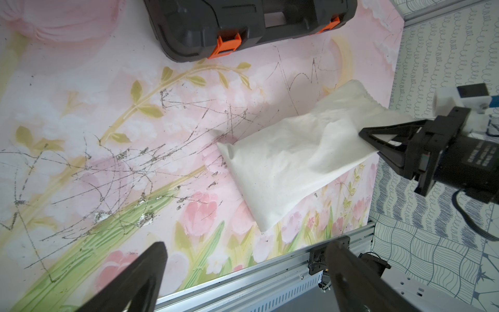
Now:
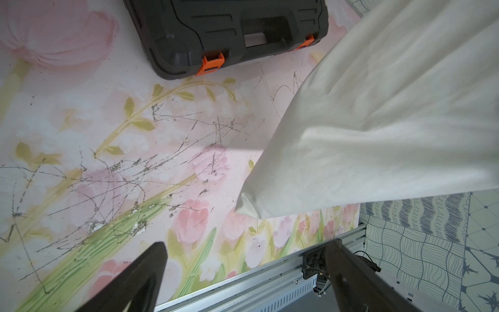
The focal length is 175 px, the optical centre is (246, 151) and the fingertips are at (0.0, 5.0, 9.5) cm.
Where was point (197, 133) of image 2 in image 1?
[208, 122]
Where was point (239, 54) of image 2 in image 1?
[257, 36]
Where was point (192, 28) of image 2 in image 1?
[207, 1]
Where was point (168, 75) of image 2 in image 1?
[178, 57]
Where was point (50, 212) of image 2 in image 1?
[54, 200]
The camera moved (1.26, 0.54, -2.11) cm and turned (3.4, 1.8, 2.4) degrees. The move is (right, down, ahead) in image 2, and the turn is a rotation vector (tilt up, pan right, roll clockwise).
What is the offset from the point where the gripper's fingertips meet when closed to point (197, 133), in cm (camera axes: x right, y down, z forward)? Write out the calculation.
In image 1: (208, 122)
Lens distortion: small
Without the rotation = (208, 122) rotated by (-3.4, -1.8, -2.4) degrees = (202, 134)
Shift in x = 202 − 197 = 5 px, too small to triangulate
Depth by eye ≈ 30.6 cm
Right of the camera ≈ -8.5 cm
Down from the camera ≈ -3.0 cm
From the fingertips = (right, down, depth) − fingertips = (-8.5, -3.0, 30.6) − (0.0, 5.0, 9.5) = (-8.5, -8.0, 21.1) cm
Between the fingers? no
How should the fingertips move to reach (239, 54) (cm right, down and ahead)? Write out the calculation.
In image 1: (257, 36)
Lens distortion: small
Without the rotation = (257, 36) rotated by (-3.4, -1.8, -2.4) degrees = (247, 50)
Shift in x = 247 − 239 = 8 px, too small to triangulate
Depth by eye ≈ 26.2 cm
Right of the camera ≈ -1.1 cm
Down from the camera ≈ -13.6 cm
From the fingertips = (right, down, depth) − fingertips = (-1.1, -13.6, 26.2) − (0.0, 5.0, 9.5) = (-1.1, -18.6, 16.7) cm
Between the fingers? no
